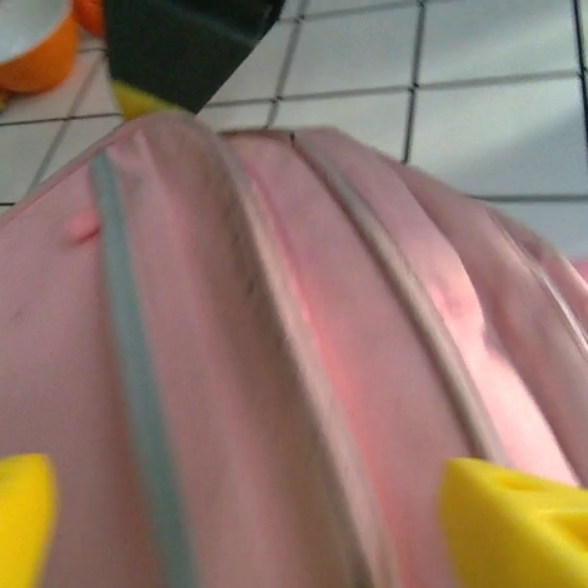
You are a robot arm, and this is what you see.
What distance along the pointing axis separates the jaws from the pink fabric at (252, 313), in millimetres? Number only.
56
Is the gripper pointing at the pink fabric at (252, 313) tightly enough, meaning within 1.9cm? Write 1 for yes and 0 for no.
1
